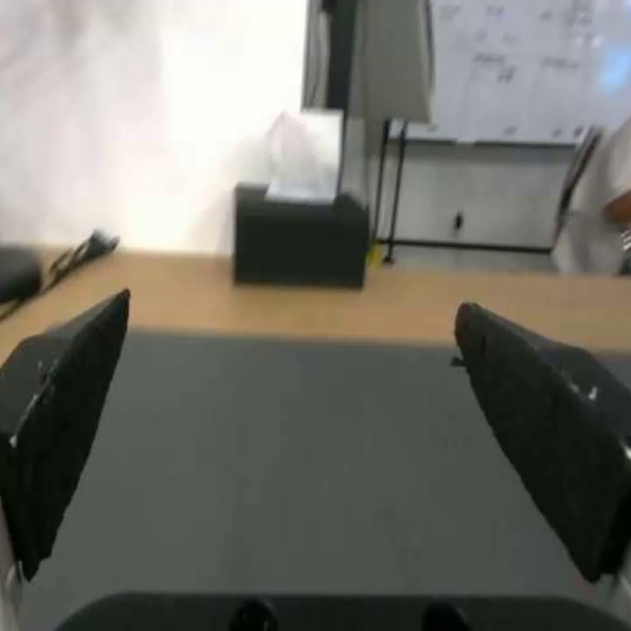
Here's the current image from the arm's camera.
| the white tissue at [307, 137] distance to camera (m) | 0.630 |
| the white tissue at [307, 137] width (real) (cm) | 10.4 |
